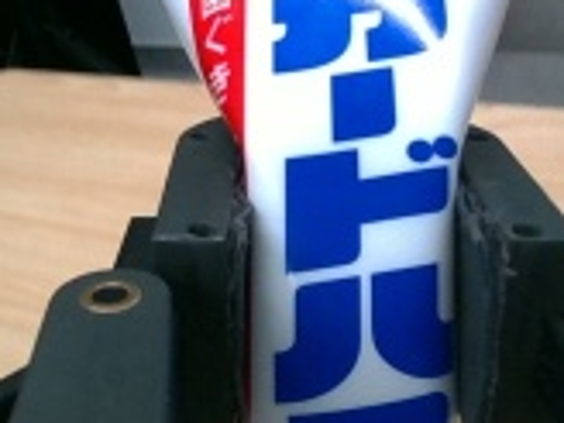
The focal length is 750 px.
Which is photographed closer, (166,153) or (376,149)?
(376,149)

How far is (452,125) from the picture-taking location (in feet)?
0.282

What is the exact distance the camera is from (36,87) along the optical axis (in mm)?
508

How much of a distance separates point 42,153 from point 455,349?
0.387 m

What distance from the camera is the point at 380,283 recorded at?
0.087 metres

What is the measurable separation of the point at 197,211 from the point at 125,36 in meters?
1.502

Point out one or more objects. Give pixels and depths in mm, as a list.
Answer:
- white toothpaste tube (352, 80): 84 mm

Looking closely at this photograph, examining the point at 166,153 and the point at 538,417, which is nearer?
the point at 538,417

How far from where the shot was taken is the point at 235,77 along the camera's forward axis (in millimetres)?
85

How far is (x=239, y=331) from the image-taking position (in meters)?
0.083

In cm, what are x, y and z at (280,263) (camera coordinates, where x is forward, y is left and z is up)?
(8.6, 0.0, -0.6)

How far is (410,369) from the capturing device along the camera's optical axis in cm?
8.8

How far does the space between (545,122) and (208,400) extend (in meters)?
0.312

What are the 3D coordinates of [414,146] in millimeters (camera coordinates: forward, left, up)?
(85, -15, 8)

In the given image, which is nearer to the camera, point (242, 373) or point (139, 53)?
point (242, 373)

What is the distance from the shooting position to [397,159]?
8.5 cm

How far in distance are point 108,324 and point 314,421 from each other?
0.031 m

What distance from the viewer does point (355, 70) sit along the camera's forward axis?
84mm
